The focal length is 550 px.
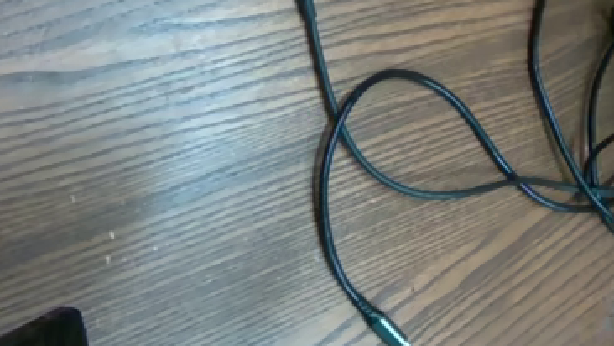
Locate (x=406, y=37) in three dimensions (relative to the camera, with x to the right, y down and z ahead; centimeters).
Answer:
(5.6, -7.5, 29.6)

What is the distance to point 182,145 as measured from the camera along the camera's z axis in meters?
0.262

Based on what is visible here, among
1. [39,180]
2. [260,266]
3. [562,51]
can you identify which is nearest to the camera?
[39,180]

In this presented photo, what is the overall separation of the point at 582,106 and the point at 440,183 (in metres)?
0.119

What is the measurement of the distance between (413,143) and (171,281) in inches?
5.64

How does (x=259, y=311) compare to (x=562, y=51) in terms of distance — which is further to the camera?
(x=562, y=51)

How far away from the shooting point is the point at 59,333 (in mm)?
92

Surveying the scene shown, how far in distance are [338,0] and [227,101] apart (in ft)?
0.261

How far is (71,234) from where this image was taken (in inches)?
9.79

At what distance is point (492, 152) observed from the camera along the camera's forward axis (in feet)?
1.026

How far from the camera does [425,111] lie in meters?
0.301

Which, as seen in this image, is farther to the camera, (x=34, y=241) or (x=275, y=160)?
(x=275, y=160)

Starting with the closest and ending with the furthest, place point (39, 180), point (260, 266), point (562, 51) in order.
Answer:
point (39, 180)
point (260, 266)
point (562, 51)

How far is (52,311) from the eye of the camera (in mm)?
248

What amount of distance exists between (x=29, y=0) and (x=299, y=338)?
7.82 inches

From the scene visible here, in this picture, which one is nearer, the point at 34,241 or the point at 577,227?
the point at 34,241

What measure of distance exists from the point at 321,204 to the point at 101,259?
0.104m

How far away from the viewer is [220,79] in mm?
266

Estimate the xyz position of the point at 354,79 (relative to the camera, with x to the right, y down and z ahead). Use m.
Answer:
(0.026, -0.050, 0.287)

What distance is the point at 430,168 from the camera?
11.93 inches

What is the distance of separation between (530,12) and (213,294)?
247 millimetres

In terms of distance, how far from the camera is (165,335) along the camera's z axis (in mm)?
262

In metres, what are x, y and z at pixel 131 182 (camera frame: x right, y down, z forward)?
(-0.078, 0.004, 0.256)
